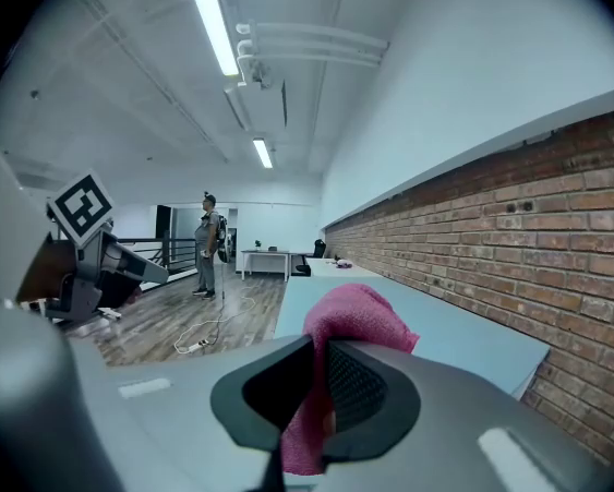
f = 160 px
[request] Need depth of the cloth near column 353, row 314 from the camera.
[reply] 0.1 metres
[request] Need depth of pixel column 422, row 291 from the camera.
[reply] 0.8 metres
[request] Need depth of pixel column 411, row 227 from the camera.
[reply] 0.9 metres
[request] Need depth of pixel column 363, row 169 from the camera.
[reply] 1.5 metres
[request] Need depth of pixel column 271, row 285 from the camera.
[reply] 3.6 metres
